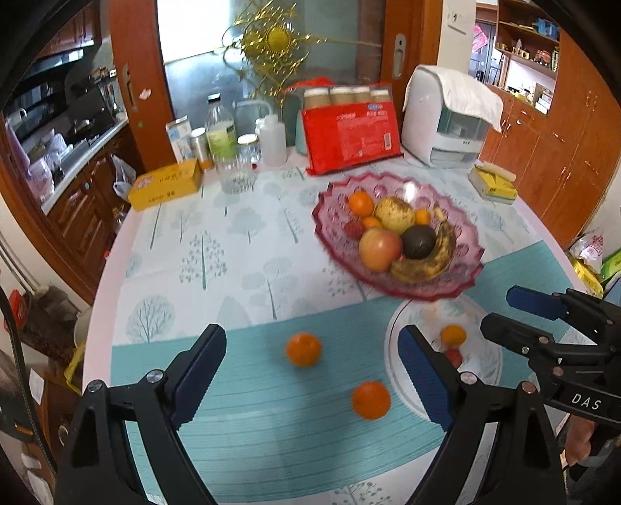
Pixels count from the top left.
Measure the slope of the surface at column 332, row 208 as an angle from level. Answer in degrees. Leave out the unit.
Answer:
44
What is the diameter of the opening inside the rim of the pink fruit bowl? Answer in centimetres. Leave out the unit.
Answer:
25.9
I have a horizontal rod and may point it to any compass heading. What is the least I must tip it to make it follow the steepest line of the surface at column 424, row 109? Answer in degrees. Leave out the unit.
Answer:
88
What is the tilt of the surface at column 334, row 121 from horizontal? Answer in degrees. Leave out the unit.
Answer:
69
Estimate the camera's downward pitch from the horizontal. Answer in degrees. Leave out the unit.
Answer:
49
